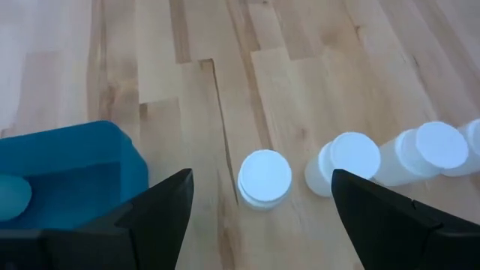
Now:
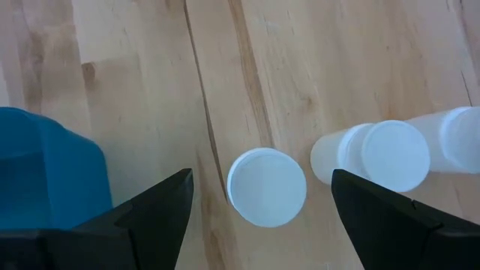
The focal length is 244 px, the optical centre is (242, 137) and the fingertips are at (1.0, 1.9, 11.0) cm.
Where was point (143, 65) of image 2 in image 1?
[181, 105]
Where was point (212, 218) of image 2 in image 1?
[225, 219]
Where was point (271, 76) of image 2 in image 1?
[274, 114]
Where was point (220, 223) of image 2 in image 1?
[232, 222]
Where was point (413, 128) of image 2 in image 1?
[368, 138]
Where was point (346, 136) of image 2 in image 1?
[323, 149]
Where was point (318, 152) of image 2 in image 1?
[309, 167]
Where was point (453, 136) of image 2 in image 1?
[404, 148]
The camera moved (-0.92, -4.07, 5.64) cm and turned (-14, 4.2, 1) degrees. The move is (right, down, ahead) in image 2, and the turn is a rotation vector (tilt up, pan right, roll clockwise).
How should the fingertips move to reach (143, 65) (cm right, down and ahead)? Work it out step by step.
In image 1: (181, 105)
Lens distortion: small
With the camera's turn undone = (181, 105) rotated by (14, -4.2, -1) degrees = (156, 41)
Disparity in y = 41 - 65 = -24 px
Pixels from centre = 41 - 137 = -96 px
Depth = (focal length · move down - pixels from centre · move ahead) / disparity = (244 · (-4.07) - (-96) · 5.64) / (-24) = (-993.08 - (-541.44)) / (-24) = -451.64 / (-24) = 18.8 cm
Right of the camera = (x - centre x) · depth / focal length = (143 - 242) · 18.8 / 244 = -7.6 cm
Down from the camera = (y - centre y) · depth / focal length = (65 - 137) · 18.8 / 244 = -5.5 cm
Offset = (right, down, depth) - fingertips = (-7.6, -5.5, 18.8) - (1.0, 1.9, 11.0) = (-8.6, -7.4, 7.8) cm
Is that point where the fingertips would close? no
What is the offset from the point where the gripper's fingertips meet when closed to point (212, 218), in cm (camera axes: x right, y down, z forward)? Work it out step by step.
In image 1: (225, 219)
Lens distortion: small
With the camera's turn undone = (225, 219) rotated by (14, -4.2, -1) degrees = (209, 157)
Disparity in y = 157 - 218 = -61 px
Pixels from centre = 157 - 137 = 20 px
Depth = (focal length · move down - pixels from centre · move ahead) / disparity = (244 · (-4.07) - 20 · 5.64) / (-61) = (-993.08 - 112.8) / (-61) = -1105.88 / (-61) = 18.1 cm
Right of the camera = (x - centre x) · depth / focal length = (212 - 242) · 18.1 / 244 = -2.2 cm
Down from the camera = (y - centre y) · depth / focal length = (218 - 137) · 18.1 / 244 = 6.0 cm
Offset = (right, down, depth) - fingertips = (-2.2, 6.0, 18.1) - (1.0, 1.9, 11.0) = (-3.2, 4.1, 7.1) cm
Is that point where the fingertips would close? no
